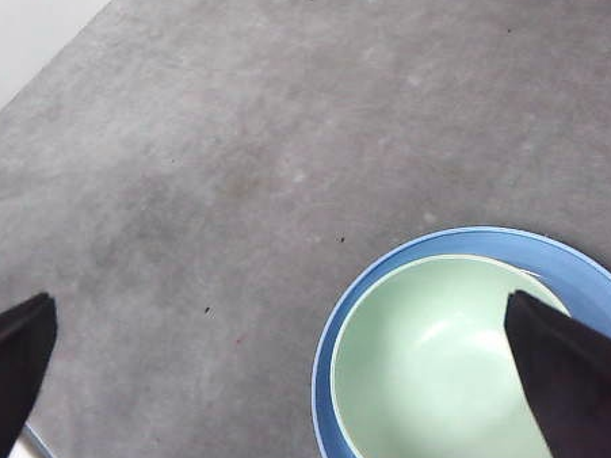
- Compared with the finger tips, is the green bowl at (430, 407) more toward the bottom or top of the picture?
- Bottom
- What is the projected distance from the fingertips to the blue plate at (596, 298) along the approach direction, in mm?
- 206 mm
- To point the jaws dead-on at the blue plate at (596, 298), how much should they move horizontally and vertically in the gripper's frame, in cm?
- Right 19 cm, then down 13 cm
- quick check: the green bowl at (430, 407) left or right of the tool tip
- Right
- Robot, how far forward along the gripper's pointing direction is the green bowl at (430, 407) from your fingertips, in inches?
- 8 in
